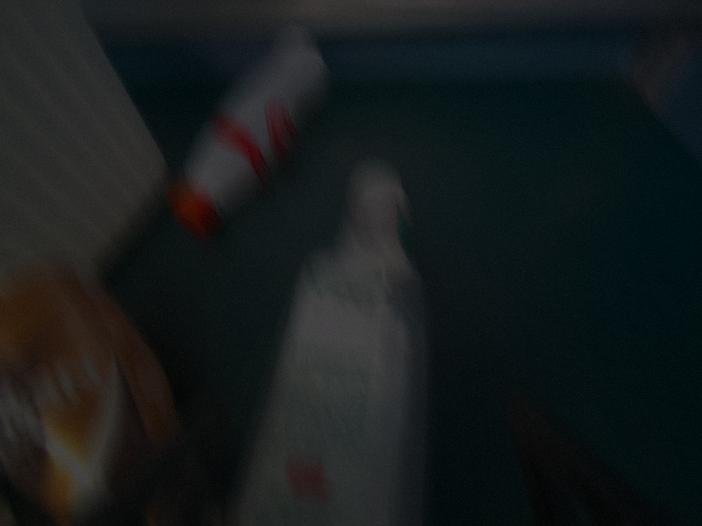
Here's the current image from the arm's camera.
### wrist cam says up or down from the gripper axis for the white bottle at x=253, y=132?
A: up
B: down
A

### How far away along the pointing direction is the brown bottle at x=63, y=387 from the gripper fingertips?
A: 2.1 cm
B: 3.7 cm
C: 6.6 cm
A

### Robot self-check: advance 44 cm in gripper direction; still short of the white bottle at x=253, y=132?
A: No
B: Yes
A

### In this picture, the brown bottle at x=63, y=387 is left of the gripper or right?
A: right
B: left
B

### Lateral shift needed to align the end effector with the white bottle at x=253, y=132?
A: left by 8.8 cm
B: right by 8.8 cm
A

